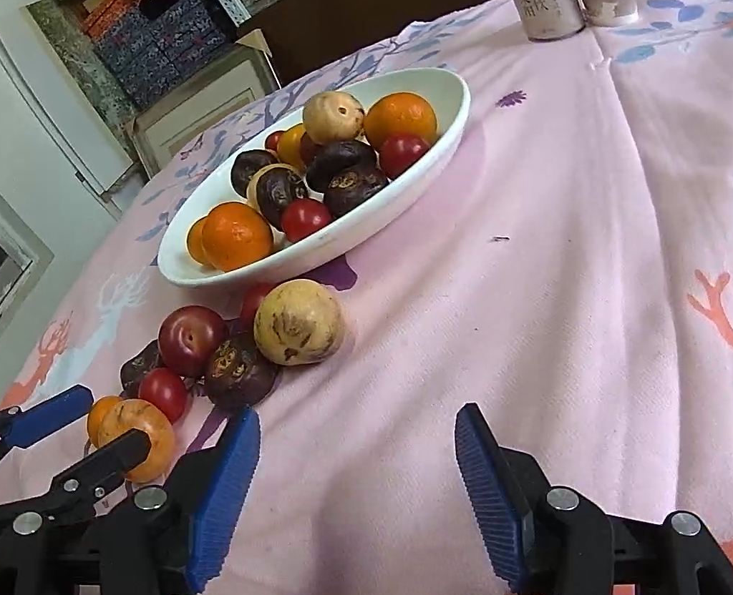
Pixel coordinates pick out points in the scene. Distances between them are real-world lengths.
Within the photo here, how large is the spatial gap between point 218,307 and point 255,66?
3.719 feet

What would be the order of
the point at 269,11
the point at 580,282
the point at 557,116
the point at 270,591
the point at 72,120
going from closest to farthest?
1. the point at 270,591
2. the point at 580,282
3. the point at 557,116
4. the point at 269,11
5. the point at 72,120

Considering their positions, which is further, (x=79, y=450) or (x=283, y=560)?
(x=79, y=450)

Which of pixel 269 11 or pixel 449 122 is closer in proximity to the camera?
pixel 449 122

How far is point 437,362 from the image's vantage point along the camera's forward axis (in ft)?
0.57

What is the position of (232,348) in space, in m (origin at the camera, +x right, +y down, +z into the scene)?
(-0.066, 0.025, 0.210)

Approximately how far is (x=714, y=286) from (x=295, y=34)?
1.28 meters

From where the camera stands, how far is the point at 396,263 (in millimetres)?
228

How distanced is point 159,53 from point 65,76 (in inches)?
14.62

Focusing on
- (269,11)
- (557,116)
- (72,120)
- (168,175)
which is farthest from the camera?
(72,120)

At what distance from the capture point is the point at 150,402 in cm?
21.4

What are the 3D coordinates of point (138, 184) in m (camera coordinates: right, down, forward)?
(-0.870, -0.437, 1.489)

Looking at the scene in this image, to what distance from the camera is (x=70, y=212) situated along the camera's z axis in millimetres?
1236

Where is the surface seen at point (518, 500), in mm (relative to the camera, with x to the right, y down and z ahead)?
(30, 39, 76)

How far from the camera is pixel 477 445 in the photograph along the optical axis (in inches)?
3.90

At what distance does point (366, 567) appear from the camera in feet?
0.41

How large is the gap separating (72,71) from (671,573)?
1.84 meters

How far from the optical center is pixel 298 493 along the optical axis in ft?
0.52

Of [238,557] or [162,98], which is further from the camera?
[162,98]

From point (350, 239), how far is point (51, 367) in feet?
1.21

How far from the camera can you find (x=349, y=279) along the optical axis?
238 millimetres

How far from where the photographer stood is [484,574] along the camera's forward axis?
0.10 m

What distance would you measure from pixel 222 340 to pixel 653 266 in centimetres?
21.0
